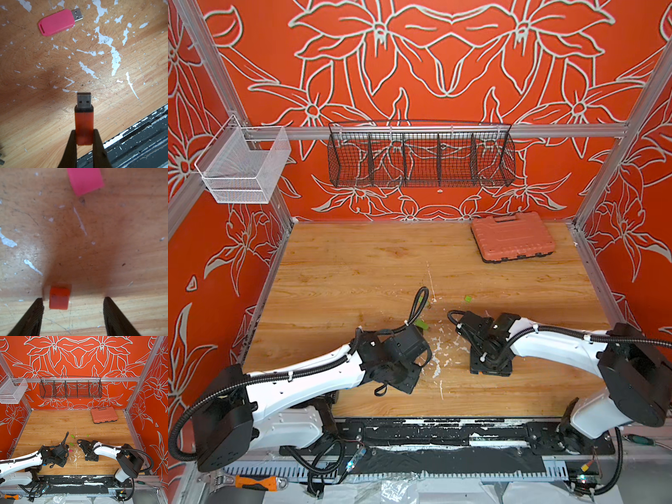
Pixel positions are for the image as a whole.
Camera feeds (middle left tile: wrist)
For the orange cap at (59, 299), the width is 0.7 in.
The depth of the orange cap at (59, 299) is 3.8 in.
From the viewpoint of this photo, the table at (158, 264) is 3.7 in away.
